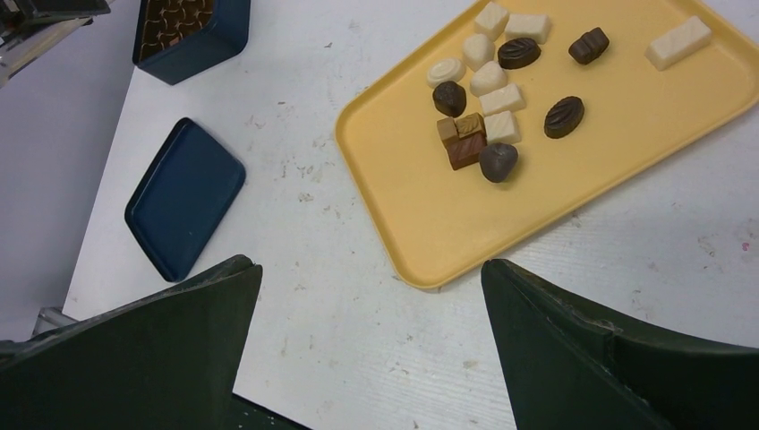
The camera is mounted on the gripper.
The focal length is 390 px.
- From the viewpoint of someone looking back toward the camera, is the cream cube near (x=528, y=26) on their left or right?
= left
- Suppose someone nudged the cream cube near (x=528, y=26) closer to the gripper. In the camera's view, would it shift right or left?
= left
